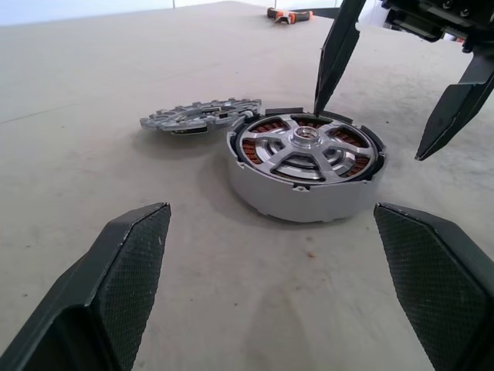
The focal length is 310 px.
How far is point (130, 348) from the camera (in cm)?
6.9
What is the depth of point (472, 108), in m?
0.17
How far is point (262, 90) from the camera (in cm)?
31.1
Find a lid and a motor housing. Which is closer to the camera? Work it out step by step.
Lid: at (198, 117), depth ≈ 21.8 cm
Motor housing: at (301, 205), depth ≈ 15.4 cm
Depths: 15.4 < 21.8
Closer to the camera: motor housing
